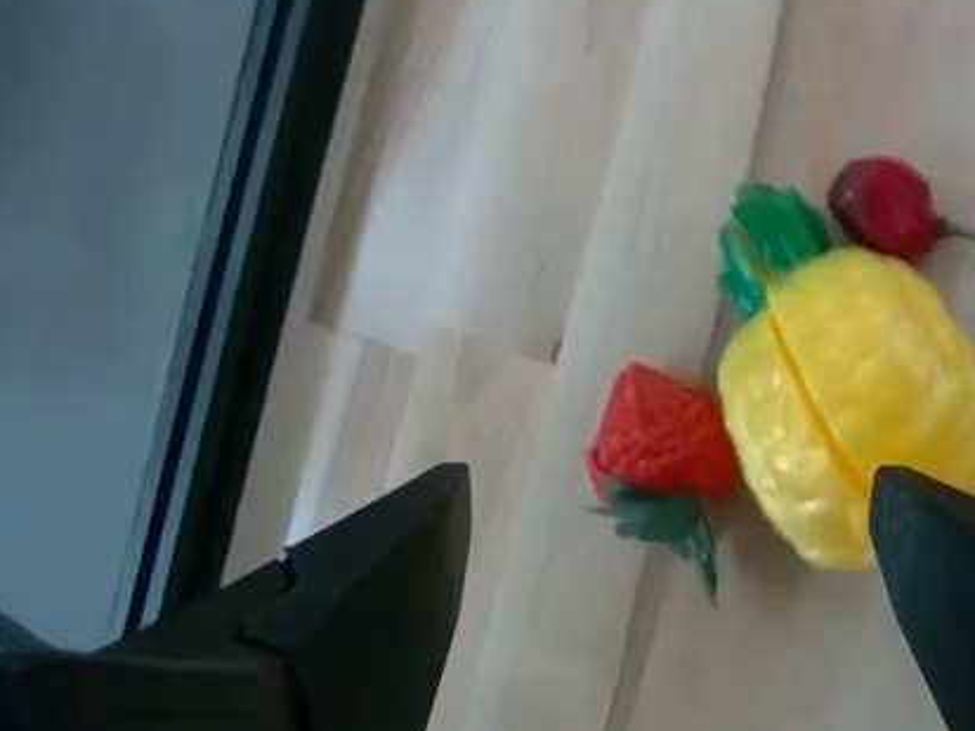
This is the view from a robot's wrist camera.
Operator: If you number the objects in this photo along a horizontal line so that the yellow fruit at pixel x=858, y=380 gets a larger number than the strawberry at pixel x=662, y=463, do you start counting from the right or left?
Robot: left
Operator: Does moving the strawberry at pixel x=662, y=463 rightward, as the camera sees it, eat into the gap between it and the yellow fruit at pixel x=858, y=380?
Robot: yes
